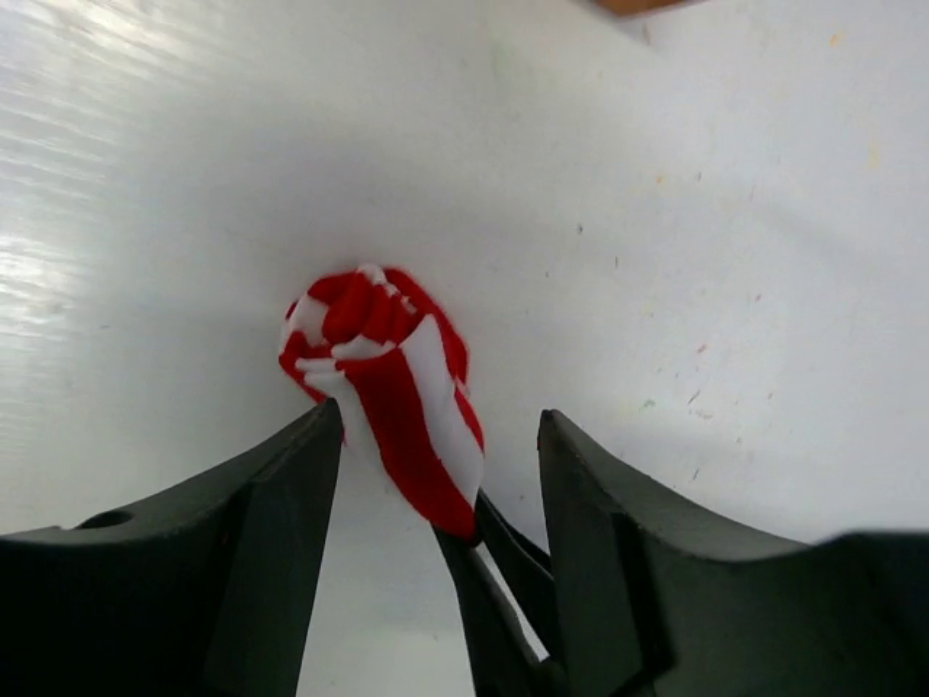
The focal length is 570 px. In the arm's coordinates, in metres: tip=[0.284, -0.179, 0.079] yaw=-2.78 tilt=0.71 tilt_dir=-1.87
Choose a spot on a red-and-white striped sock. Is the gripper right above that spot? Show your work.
Red-and-white striped sock: pixel (385, 362)
Going straight down, the gripper lands at: (420, 401)
Offset right in the picture ~ -0.009 m
Offset up in the picture ~ 0.012 m
Picture right, in the arm's axes = (cos(yaw), sin(yaw)) = (cos(-2.78), sin(-2.78)) = (-0.935, -0.354)
Picture up, in the arm's axes = (-sin(yaw), cos(yaw)) = (0.354, -0.935)
Move = offset right * picture right + offset up * picture up = -0.009 * (-0.935, -0.354) + 0.012 * (0.354, -0.935) = (0.013, -0.008) m
Target = tip + move = (0.284, -0.179) + (0.013, -0.008) = (0.297, -0.187) m
Distance to move = sqrt(0.013**2 + (-0.008)**2) = 0.015 m
Lined up (within 0.02 m)? 0.015 < 0.02, so yes
